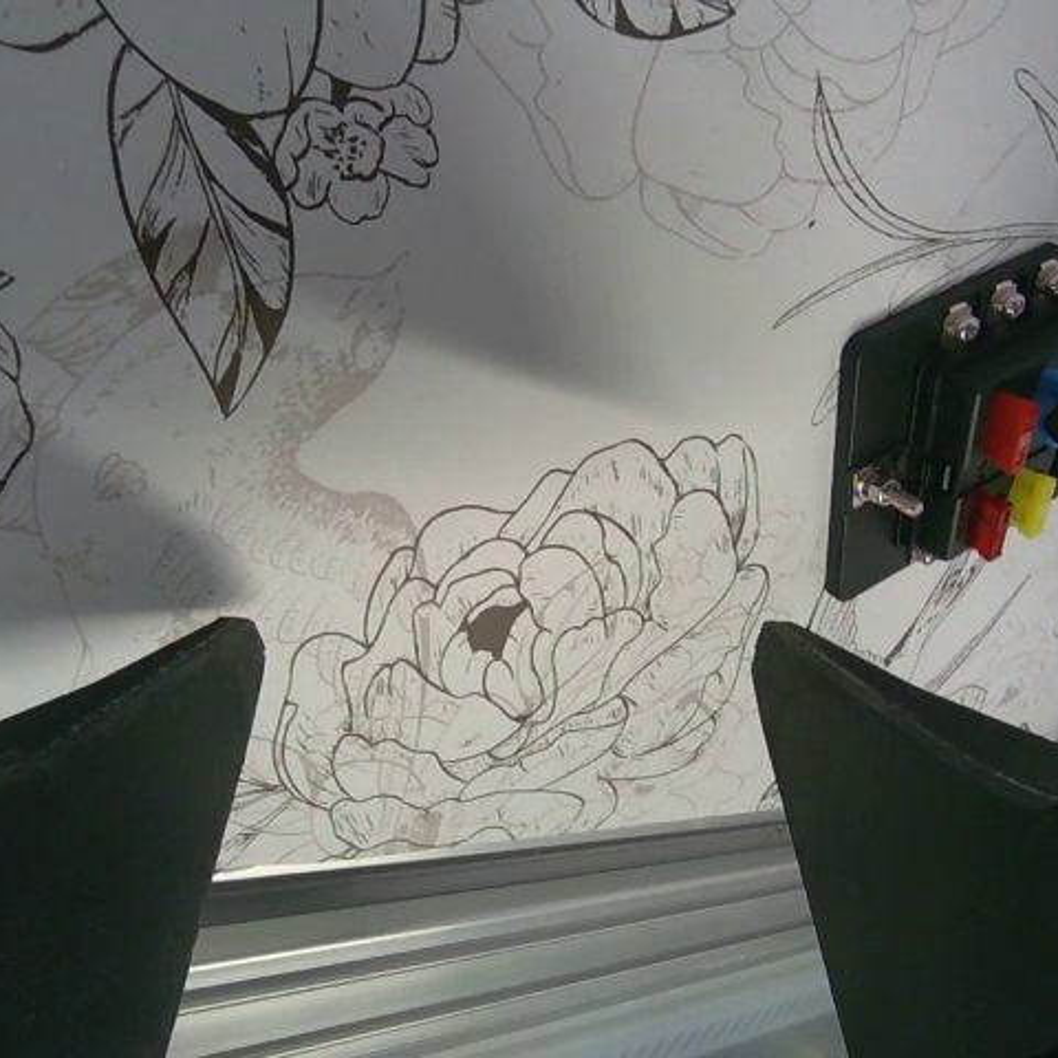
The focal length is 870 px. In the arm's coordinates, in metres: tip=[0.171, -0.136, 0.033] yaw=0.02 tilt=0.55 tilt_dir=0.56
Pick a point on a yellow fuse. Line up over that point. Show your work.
Yellow fuse: at (1032, 490)
Where the gripper would land: (410, 545)
Gap right in the picture ~ 0.161 m
Gap up in the picture ~ -0.019 m (measured in the arm's xy plane; from this camera angle, the point appears above the landing spot)
Picture right, in the arm's axes = (cos(yaw), sin(yaw)) = (cos(0.02), sin(0.02)) = (1.000, 0.020)
Picture up, in the arm's axes = (-sin(yaw), cos(yaw)) = (-0.020, 1.000)
Move = gap right * picture right + gap up * picture up = 0.161 * (1.000, 0.020) + (-0.019) * (-0.020, 1.000) = (0.161, -0.016) m
New position = tip + move = (0.171, -0.136) + (0.161, -0.016) = (0.332, -0.152) m
Distance to move = sqrt(0.161**2 + (-0.016)**2) = 0.162 m
Lined up before the move (within 0.02 m)? 0.162 >= 0.02, so no
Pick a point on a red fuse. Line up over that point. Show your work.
Red fuse: at (1012, 417)
Where the gripper would land: (410, 545)
Gap right in the picture ~ 0.138 m
Gap up in the picture ~ 0.007 m
Picture right, in the arm's axes = (cos(yaw), sin(yaw)) = (cos(0.02), sin(0.02)) = (1.000, 0.020)
Picture up, in the arm's axes = (-sin(yaw), cos(yaw)) = (-0.020, 1.000)
Move = gap right * picture right + gap up * picture up = 0.138 * (1.000, 0.020) + 0.007 * (-0.020, 1.000) = (0.138, 0.010) m
New position = tip + move = (0.171, -0.136) + (0.138, 0.010) = (0.309, -0.126) m
Distance to move = sqrt(0.138**2 + 0.010**2) = 0.138 m
Lined up before the move (within 0.02 m)? 0.138 >= 0.02, so no
